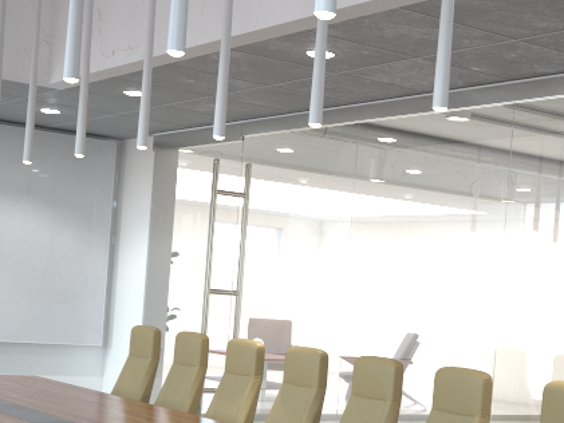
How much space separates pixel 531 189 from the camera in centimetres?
879

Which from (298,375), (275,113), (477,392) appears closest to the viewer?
(477,392)

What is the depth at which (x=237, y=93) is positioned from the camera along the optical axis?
35.2 ft

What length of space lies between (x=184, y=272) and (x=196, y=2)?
489cm

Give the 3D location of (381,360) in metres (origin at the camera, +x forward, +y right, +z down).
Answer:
(7.23, 0.61, 0.91)

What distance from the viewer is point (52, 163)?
14.3 meters

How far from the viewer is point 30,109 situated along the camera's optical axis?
960cm

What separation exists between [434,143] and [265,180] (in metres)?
2.60

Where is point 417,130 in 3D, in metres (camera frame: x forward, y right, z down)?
(10.01, 1.14, -0.68)

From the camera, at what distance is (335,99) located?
10592mm

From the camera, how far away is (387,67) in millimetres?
8979

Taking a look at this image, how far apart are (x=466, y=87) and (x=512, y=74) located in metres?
0.70

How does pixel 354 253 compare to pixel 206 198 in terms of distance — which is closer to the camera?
pixel 354 253

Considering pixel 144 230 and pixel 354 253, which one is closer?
pixel 354 253

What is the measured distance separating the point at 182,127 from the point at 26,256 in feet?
8.10

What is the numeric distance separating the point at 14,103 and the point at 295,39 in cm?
516

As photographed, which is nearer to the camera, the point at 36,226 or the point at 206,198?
the point at 206,198

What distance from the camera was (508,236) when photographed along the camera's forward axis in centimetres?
894

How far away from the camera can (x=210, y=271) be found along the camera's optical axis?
12377 millimetres

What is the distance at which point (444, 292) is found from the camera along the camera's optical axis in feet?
31.1

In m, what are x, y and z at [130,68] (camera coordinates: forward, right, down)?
(9.96, -1.22, -1.15)

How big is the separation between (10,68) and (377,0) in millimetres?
4877

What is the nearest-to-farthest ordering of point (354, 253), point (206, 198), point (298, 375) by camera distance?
point (298, 375), point (354, 253), point (206, 198)
